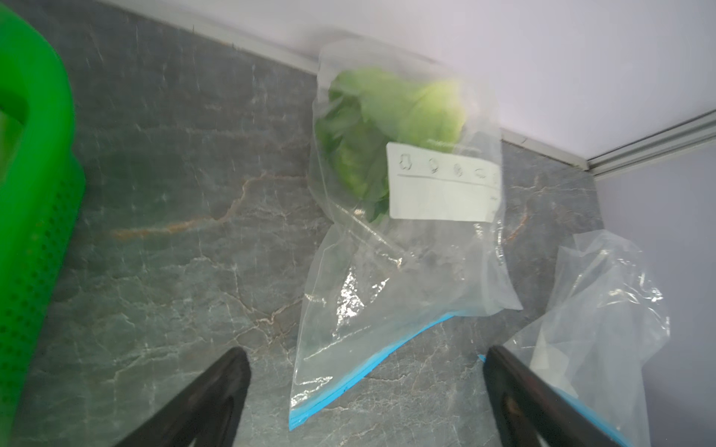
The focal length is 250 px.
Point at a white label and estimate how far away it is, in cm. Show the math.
Location: (443, 187)
Opposite edges: (441, 220), (444, 153)
Size in the image = sqrt((444 - 441)**2 + (220 - 153)**2) = 67 px
True size ~ 5.2 cm
Distance = focal length * true size / size in the image = 250 * 5.2 / 67 = 19.4 cm
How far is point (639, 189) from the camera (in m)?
0.48
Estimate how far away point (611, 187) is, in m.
0.52
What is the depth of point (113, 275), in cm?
18.8
